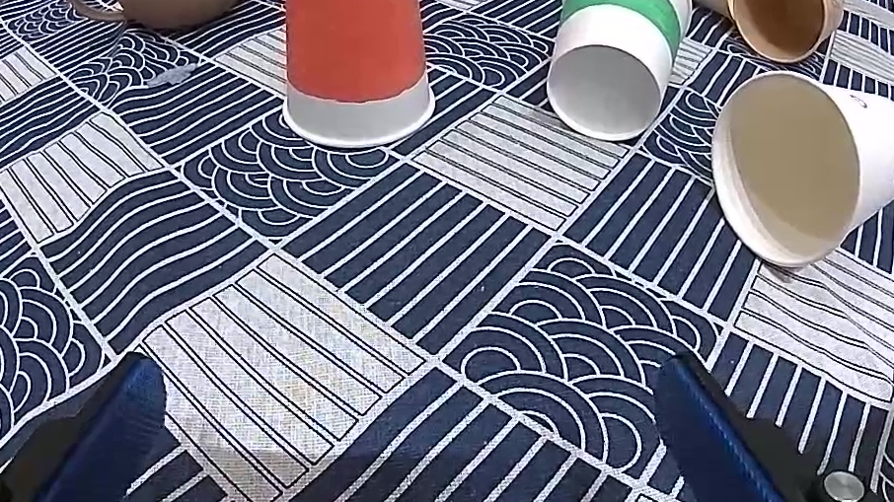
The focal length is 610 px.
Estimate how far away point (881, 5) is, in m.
0.468
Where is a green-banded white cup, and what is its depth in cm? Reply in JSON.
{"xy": [620, 38], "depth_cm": 24.3}
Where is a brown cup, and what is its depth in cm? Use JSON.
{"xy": [787, 9], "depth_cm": 34.7}
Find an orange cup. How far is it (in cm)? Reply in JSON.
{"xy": [353, 29], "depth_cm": 24.2}
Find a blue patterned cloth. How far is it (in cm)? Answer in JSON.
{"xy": [309, 334], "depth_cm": 19.4}
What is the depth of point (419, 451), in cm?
16.0
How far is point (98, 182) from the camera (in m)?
0.252
